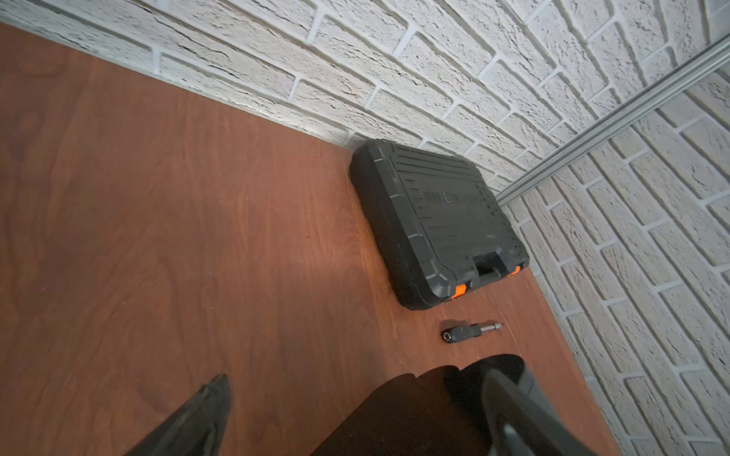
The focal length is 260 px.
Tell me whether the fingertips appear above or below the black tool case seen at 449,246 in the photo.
below
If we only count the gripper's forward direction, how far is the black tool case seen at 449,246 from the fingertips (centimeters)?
28.4 centimeters
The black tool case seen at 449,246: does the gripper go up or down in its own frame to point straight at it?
down
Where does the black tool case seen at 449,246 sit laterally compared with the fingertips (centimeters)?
14.0 centimeters to the right
